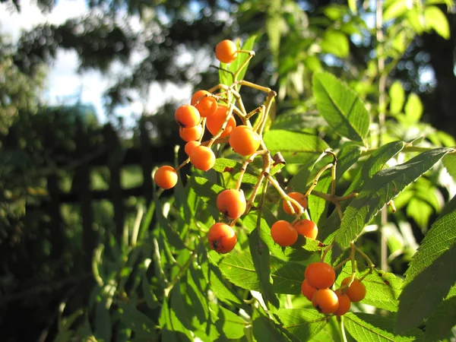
Q1. How far does the camera sit from the spot at pixel (455, 239), in centimeters?
A1. ~20.1cm

Q2. Given 10cm, is the rowan berry near (222, 238) nearer the camera than that? Reply YES or NO.
A2. NO

Q3. How far is the bright green leaf near (340, 107) from where the picture was taken, in centimeters?
A3. ~28.9cm

